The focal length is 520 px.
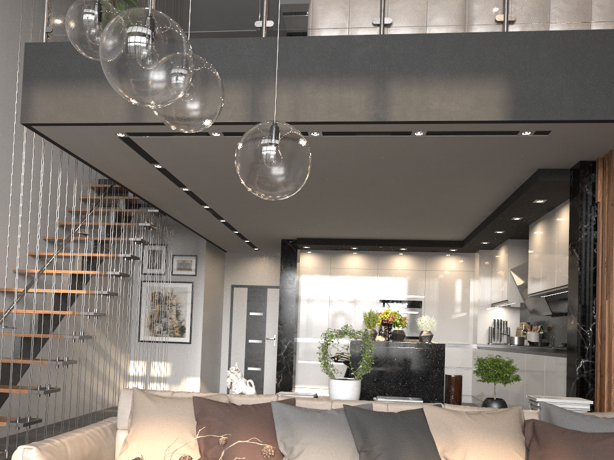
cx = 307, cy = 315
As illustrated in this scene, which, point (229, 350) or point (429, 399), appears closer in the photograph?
point (429, 399)

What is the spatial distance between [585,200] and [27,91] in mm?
4298

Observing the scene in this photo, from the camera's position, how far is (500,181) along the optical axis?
4760 mm

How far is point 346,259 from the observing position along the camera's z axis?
8274 millimetres

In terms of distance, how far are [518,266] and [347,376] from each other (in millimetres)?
2612

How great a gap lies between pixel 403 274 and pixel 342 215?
218 centimetres

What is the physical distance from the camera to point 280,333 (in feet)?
26.3

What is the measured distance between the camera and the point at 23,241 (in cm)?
571

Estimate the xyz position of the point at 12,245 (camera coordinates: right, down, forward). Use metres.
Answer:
(-3.11, -0.74, 5.55)

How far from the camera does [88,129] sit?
387cm

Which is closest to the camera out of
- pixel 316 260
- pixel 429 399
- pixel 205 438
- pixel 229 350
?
pixel 205 438

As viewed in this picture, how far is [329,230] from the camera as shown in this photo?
7294mm

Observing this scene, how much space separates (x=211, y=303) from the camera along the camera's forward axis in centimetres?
882

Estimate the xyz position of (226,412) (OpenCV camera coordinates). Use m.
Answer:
(-0.43, 0.52, 2.83)

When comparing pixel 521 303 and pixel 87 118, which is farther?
pixel 521 303

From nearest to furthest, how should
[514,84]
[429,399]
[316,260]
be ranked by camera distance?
[514,84] → [429,399] → [316,260]

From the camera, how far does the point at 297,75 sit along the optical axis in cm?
361

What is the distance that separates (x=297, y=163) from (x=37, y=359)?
3.92 metres

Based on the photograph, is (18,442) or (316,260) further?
(316,260)

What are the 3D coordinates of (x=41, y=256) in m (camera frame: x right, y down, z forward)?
(-2.98, -0.66, 5.88)

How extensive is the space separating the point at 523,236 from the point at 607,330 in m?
3.10

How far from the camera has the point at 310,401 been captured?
10.2ft

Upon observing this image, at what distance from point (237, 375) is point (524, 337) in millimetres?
4383
